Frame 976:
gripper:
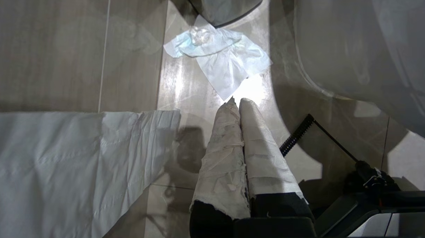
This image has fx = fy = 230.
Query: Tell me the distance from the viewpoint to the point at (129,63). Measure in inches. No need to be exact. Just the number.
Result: 18
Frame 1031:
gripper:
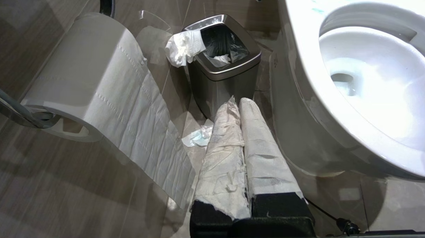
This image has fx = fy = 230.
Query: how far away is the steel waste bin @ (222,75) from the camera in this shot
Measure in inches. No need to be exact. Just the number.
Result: 25
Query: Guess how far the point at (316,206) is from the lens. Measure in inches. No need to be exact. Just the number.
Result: 29
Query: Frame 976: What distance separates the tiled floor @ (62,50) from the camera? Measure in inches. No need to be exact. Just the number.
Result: 11
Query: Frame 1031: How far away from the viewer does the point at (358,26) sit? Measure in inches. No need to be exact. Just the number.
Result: 23
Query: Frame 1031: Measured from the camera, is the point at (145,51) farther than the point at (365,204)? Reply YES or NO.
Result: NO
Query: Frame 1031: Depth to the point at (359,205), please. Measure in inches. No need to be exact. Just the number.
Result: 29
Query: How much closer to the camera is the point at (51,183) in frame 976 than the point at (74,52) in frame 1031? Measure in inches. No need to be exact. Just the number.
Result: 3
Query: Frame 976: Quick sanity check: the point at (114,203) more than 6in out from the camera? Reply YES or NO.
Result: YES
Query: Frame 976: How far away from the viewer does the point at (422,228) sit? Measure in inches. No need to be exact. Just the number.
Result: 14
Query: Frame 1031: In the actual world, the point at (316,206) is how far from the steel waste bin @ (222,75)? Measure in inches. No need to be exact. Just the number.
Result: 21
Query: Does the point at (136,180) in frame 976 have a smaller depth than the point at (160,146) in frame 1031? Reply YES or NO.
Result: YES
